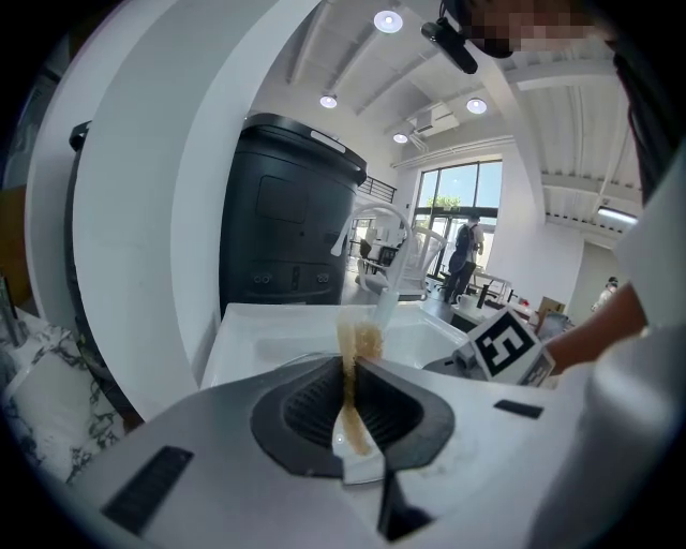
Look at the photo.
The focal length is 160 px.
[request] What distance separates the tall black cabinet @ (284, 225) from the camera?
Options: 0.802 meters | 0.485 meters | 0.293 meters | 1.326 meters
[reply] 0.485 meters
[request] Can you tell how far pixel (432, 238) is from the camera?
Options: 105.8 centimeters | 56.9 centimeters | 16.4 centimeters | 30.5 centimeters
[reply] 105.8 centimeters
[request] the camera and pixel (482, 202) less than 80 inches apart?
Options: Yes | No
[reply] No
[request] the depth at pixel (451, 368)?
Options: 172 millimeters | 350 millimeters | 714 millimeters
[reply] 172 millimeters
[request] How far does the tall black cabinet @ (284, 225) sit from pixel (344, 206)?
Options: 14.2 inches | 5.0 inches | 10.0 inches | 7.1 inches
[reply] 10.0 inches
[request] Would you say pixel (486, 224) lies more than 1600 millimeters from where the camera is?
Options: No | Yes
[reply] Yes
